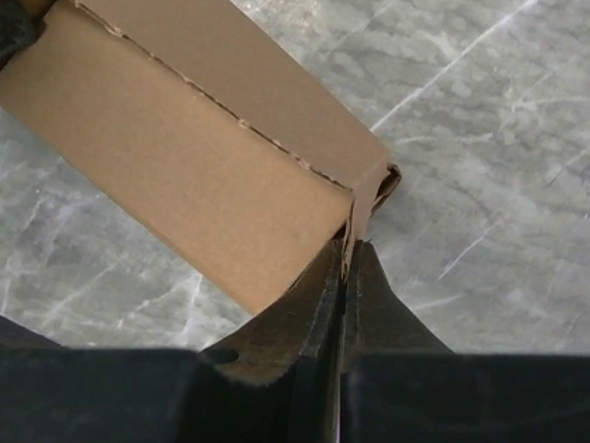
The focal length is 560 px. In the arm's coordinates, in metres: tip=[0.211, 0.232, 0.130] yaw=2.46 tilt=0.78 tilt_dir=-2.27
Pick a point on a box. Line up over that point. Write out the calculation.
Box: at (148, 81)
Where the gripper would land: (355, 201)
Error right in the picture ~ -0.057 m
Error up in the picture ~ 0.048 m
Picture right, in the arm's axes = (cos(yaw), sin(yaw)) = (cos(2.46), sin(2.46)) = (-0.777, 0.630)
Picture up, in the arm's axes = (-sin(yaw), cos(yaw)) = (-0.630, -0.777)
Move = error right * picture right + error up * picture up = -0.057 * (-0.777, 0.630) + 0.048 * (-0.630, -0.777) = (0.014, -0.073) m
New position = tip + move = (0.211, 0.232) + (0.014, -0.073) = (0.225, 0.159) m
Length of the move = sqrt(0.014**2 + (-0.073)**2) = 0.074 m
Lined up already (within 0.02 m)? 0.074 >= 0.02, so no
